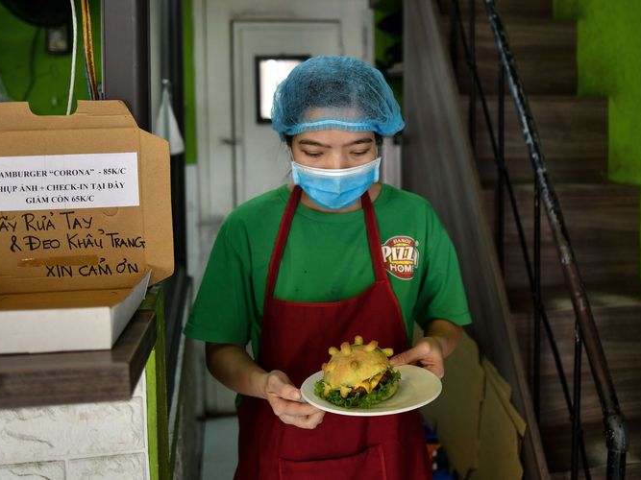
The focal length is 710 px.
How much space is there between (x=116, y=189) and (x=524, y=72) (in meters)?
3.05

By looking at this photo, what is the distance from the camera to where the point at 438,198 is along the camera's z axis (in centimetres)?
328

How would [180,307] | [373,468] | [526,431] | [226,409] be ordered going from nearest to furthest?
[373,468]
[526,431]
[180,307]
[226,409]

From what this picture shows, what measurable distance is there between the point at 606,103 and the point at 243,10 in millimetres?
2375

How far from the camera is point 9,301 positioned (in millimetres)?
960

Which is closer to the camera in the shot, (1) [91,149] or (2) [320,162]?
(1) [91,149]

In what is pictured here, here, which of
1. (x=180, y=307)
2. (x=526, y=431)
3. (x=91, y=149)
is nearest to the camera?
(x=91, y=149)

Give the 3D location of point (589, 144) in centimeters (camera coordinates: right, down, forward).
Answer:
(130, -46, 346)

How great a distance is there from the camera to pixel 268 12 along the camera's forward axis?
4682mm

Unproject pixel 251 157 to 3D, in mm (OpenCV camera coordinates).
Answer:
(-463, -549, 4767)

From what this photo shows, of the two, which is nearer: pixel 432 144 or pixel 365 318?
pixel 365 318

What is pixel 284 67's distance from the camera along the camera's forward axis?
15.4 ft

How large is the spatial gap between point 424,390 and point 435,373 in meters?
0.17

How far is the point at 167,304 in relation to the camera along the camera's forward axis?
2.54m

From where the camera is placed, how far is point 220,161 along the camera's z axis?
4.74 m

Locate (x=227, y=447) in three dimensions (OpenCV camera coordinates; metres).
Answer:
(-0.54, 1.19, 4.09)

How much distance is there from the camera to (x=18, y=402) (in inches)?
30.8

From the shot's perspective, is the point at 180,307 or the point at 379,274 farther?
the point at 180,307

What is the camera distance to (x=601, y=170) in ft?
11.4

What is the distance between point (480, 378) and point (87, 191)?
6.51 feet

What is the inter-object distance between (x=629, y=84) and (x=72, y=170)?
2.94 meters

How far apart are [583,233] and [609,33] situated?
106 cm

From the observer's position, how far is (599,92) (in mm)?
3565
